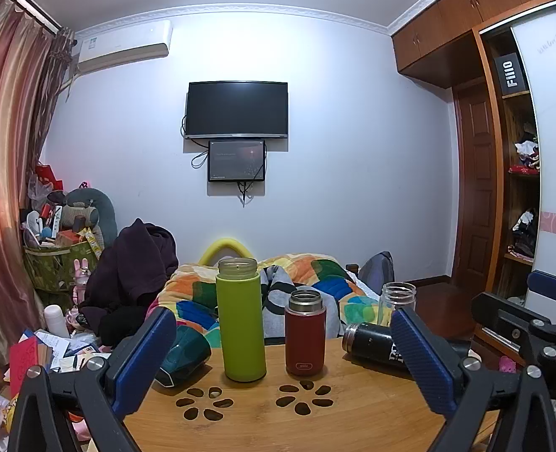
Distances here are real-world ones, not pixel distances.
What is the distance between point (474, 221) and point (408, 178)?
0.793m

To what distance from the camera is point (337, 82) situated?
1.862 meters

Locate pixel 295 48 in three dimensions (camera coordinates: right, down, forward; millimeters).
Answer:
(137, -1465, 1765)

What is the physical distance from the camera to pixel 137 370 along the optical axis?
0.240ft

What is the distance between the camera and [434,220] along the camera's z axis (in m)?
2.186

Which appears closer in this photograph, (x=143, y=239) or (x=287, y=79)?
(x=143, y=239)

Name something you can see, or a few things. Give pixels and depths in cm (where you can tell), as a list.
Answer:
- wardrobe [528, 165]
- round wooden table [267, 439]: 21.3 cm
- colourful quilt [320, 268]: 106.9 cm
- dark teal cup [183, 355]: 31.4 cm
- shorter red cup [305, 334]: 33.3 cm
- tall green cup [241, 321]: 32.4 cm

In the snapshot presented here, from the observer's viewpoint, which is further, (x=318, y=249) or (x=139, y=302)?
(x=318, y=249)

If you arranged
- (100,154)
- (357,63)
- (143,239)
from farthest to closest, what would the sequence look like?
(357,63), (100,154), (143,239)

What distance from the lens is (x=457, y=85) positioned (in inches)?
72.78

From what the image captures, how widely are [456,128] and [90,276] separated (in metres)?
3.129

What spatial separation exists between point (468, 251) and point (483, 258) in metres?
0.213

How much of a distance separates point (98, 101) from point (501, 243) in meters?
3.035

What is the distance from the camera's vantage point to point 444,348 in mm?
74

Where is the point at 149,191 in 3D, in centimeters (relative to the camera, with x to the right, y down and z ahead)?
(-94.9, -25.7, 173.5)

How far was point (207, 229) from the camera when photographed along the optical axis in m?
1.847

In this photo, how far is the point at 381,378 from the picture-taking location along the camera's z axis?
0.313 m

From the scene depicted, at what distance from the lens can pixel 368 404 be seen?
260mm
